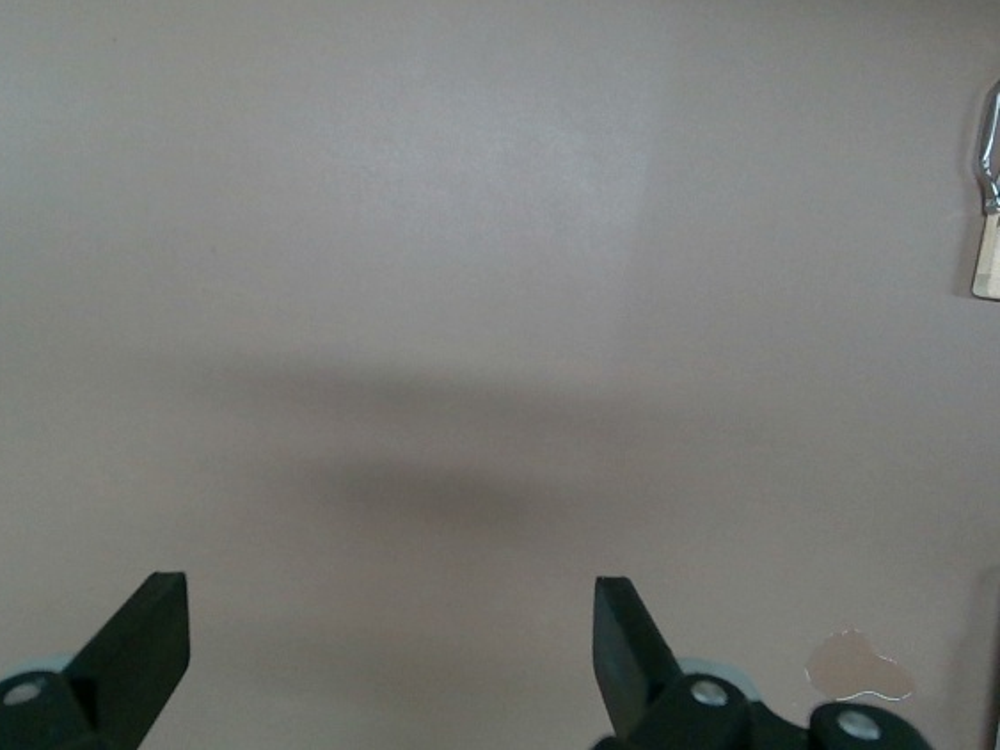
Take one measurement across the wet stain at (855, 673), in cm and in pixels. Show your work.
Physical size ~ 6.8 cm
Edge pixels: (821, 645), (885, 699)
Apparent size = sqrt((885 - 821)**2 + (699 - 645)**2) = 84 px
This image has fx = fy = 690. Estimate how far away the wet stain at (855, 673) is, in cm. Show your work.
Depth = focal length * physical size / apparent size = 690 * 6.8 / 84 = 55.9 cm
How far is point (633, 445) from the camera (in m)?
0.53
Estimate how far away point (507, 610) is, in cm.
54.2
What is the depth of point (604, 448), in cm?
52.6
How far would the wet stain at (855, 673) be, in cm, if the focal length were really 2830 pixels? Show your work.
Depth = focal length * physical size / apparent size = 2830 * 6.8 / 84 = 229.1 cm
